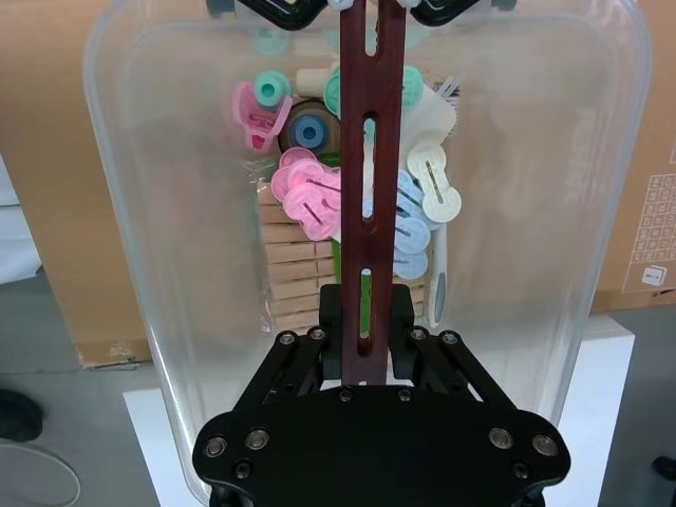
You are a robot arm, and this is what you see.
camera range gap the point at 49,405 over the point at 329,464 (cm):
90.6
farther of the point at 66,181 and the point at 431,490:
point at 66,181
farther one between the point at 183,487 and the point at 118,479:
point at 118,479
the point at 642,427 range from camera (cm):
117.3
